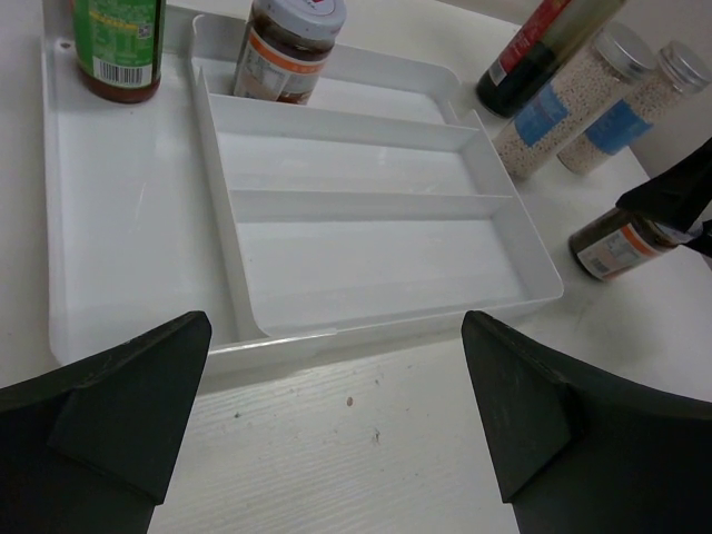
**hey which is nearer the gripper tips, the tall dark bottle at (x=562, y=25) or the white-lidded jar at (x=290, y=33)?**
the white-lidded jar

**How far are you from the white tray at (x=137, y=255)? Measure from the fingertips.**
167 millimetres

